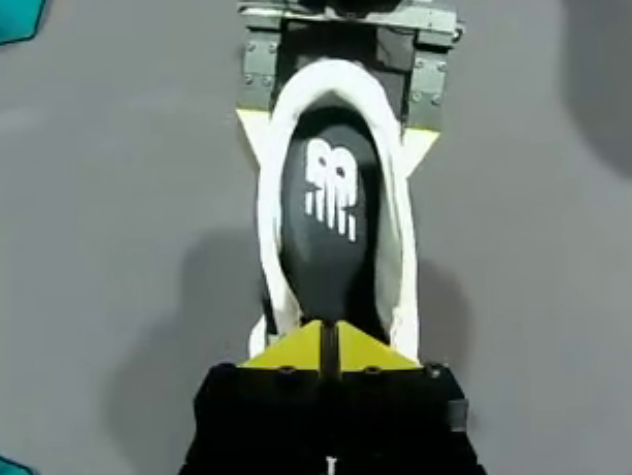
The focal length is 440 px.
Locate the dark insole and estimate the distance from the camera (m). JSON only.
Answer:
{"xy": [331, 188], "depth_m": 0.257}

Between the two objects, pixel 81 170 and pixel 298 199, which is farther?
pixel 81 170

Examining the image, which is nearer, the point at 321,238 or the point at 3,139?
the point at 321,238

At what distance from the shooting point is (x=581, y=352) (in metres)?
0.306

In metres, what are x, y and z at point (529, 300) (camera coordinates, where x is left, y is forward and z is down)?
(-0.161, 0.306, 0.053)

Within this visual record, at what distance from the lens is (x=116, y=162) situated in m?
0.306

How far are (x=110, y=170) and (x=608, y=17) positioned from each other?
1.513 feet

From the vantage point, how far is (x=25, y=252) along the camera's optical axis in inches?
11.99

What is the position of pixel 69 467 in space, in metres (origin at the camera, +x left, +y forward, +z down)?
(0.218, 0.303, 0.212)

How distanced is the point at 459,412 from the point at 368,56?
0.285 meters

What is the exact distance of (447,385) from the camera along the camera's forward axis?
8.7 cm

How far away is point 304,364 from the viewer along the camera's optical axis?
10.2cm

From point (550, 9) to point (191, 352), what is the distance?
0.411m

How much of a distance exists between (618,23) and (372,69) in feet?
0.846

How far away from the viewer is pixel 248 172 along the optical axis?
1.005 ft

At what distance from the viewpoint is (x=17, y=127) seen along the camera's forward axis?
305mm

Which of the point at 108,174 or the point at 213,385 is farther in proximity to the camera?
the point at 108,174

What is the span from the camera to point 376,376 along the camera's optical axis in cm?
9.2
